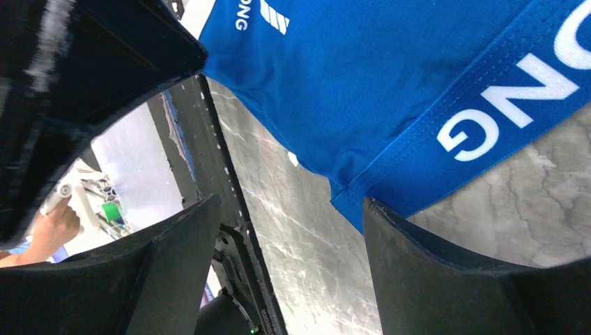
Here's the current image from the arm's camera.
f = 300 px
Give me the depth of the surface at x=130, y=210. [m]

0.58

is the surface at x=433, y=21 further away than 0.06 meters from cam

yes

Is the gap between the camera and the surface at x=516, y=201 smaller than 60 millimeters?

no

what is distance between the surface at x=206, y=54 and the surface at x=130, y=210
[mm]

518

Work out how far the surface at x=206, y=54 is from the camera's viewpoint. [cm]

16

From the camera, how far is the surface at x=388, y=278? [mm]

104

